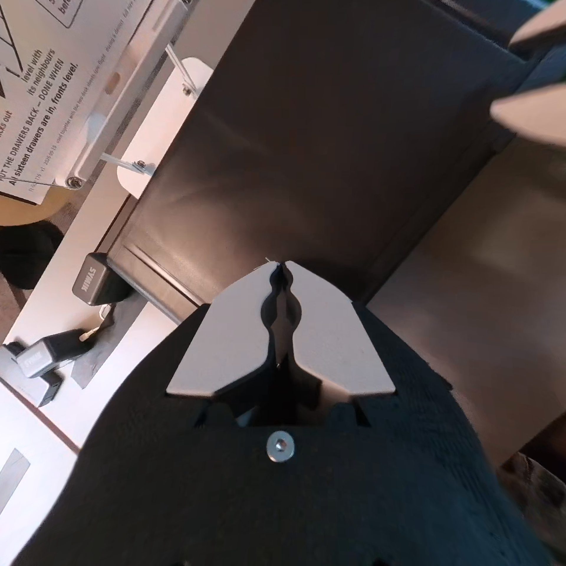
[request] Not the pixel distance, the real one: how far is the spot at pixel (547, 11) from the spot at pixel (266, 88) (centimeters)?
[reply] ~12.7 cm
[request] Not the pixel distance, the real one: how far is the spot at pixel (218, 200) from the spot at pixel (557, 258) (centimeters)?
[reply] ~42.0 cm
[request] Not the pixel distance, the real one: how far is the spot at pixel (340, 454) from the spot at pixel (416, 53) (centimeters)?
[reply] ~18.2 cm
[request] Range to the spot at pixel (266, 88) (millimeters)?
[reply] ~139 mm
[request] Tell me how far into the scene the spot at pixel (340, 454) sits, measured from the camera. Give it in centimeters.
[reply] ~4.8 cm
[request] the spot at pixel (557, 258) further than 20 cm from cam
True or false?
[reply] true
